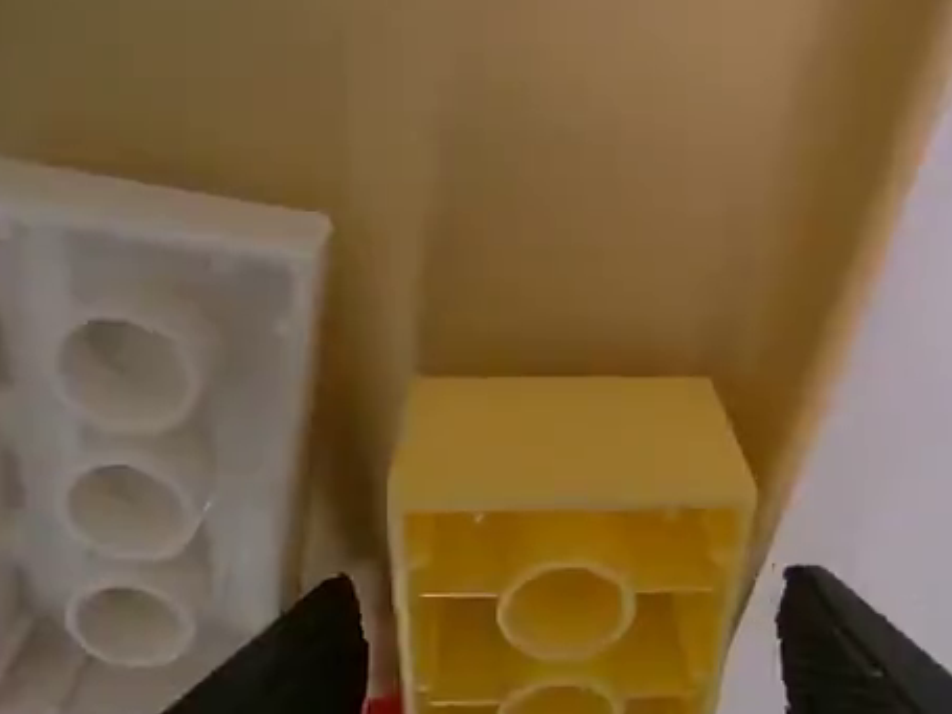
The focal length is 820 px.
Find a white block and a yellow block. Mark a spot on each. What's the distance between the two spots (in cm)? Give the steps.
White block: at (130, 438), depth ≈ 8.0 cm
Yellow block: at (574, 442), depth ≈ 7.6 cm
Gap across the image ≈ 4.4 cm
Depth gap = 8.0 − 7.6 = 0.4 cm
Distance = √(gap across the image² + depth gap²) = √(4.4² + 0.4²) = 4.4 cm
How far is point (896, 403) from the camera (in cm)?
10.1
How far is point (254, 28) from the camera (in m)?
0.072
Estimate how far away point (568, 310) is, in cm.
8.8
